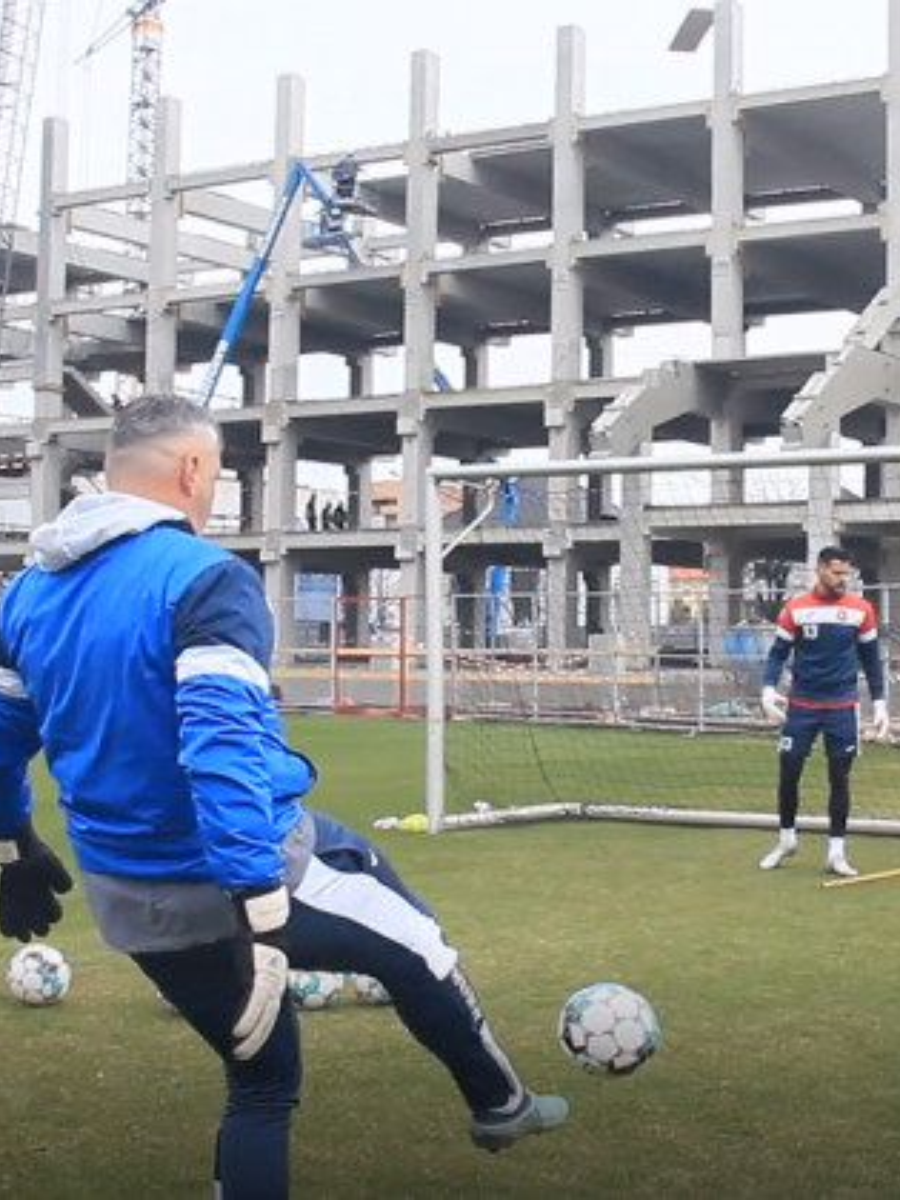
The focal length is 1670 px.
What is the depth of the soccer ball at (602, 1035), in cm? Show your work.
Edge pixels: (557, 1029), (661, 1029)
True size ~ 33.9 cm
Size in pixels = 661 - 557 = 104 px
Depth = focal length * true size / size in pixels = 1670 * 33.9 / 104 = 544.4 cm
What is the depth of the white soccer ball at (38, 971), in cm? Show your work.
Edge pixels: (5, 975), (72, 975)
True size ~ 26.7 cm
Size in pixels = 72 - 5 = 67 px
Depth = focal length * true size / size in pixels = 1670 * 26.7 / 67 = 665.5 cm
